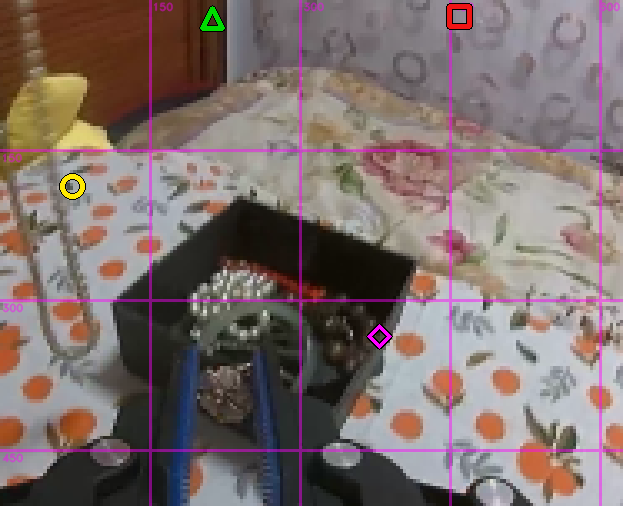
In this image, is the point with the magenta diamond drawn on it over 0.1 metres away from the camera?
yes
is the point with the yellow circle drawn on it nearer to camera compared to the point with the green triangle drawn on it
yes
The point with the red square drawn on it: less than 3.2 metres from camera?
yes
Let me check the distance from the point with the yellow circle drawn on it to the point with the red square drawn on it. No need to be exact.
roughly 1.84 metres
